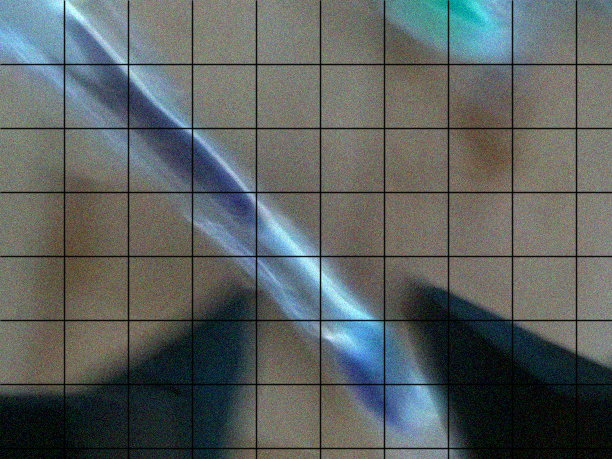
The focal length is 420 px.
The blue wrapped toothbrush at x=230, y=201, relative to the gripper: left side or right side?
Left
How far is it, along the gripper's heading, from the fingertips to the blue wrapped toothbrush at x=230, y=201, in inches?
0.2 in
